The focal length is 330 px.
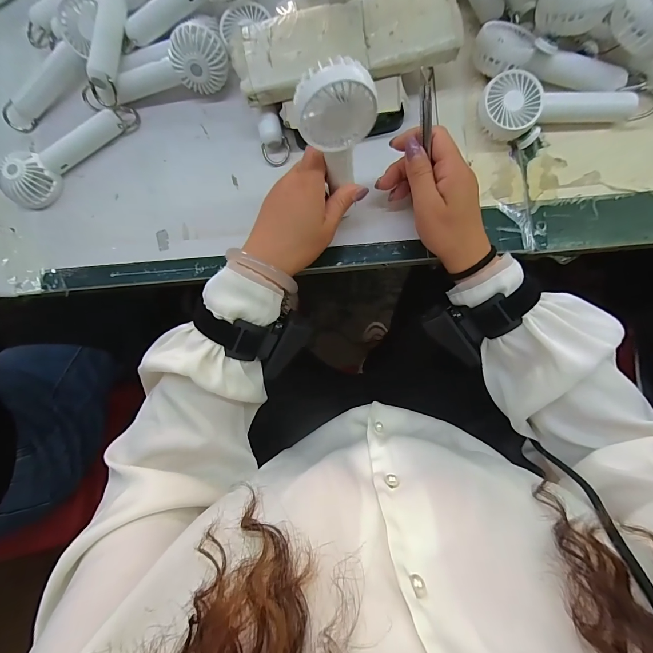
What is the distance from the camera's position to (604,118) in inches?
13.42

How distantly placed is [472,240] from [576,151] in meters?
0.164

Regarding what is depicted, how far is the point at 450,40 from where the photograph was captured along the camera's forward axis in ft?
1.015

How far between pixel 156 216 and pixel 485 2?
41.2 centimetres

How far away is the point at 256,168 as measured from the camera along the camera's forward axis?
36.8cm

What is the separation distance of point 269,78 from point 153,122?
6.29 inches

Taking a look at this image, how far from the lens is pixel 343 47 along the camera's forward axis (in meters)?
0.317

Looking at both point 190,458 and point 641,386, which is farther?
point 641,386

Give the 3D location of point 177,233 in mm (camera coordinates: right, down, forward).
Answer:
(-166, -104, 370)

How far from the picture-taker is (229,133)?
37.6 cm

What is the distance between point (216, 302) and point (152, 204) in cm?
18.6

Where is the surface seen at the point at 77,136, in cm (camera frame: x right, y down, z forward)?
(-27.1, -20.6, 36.1)

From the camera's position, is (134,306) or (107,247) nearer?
(107,247)

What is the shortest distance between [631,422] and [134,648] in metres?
0.364

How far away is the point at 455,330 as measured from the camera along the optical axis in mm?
330

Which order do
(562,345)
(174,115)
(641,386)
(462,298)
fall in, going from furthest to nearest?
(641,386)
(174,115)
(462,298)
(562,345)

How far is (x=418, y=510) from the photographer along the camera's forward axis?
21.9cm

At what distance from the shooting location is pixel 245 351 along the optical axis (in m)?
0.293

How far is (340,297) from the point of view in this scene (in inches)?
41.47

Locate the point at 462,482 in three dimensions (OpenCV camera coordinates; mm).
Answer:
(93, 107, 228)

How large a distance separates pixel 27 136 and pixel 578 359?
2.036 ft

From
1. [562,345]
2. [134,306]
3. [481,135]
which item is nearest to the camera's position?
[562,345]

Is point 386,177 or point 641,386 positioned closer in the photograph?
point 386,177
